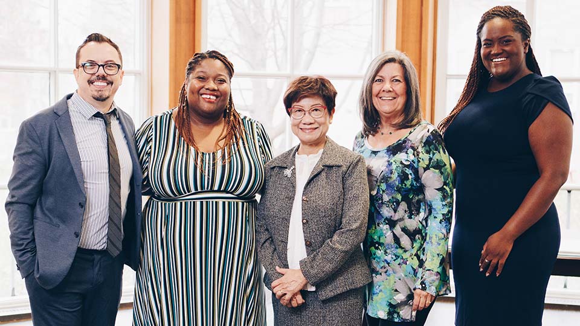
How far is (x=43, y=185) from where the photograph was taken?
1.88 meters

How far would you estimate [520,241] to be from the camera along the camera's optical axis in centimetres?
185

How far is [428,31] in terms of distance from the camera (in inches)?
142

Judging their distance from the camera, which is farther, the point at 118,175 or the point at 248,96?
the point at 248,96

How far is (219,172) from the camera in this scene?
1.99m

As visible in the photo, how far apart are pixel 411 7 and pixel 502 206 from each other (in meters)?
2.08

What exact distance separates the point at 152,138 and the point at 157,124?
0.06 meters

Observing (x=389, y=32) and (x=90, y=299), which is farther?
(x=389, y=32)

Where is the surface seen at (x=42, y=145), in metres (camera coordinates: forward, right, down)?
(1.85, -0.86, -0.06)

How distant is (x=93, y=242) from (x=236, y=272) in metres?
0.53

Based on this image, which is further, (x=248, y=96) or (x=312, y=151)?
(x=248, y=96)

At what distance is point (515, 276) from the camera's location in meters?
1.87

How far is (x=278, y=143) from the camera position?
12.5 feet

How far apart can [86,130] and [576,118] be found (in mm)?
3367

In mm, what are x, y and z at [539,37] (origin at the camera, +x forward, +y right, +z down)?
(3783, 1763, -889)

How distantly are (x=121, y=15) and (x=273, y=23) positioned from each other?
1.00 metres

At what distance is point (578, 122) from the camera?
12.6 ft

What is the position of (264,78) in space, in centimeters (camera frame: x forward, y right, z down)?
(372, -18, -58)

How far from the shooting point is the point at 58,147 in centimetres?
187

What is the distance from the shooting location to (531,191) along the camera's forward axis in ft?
5.92

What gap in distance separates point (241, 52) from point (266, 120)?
0.50 metres
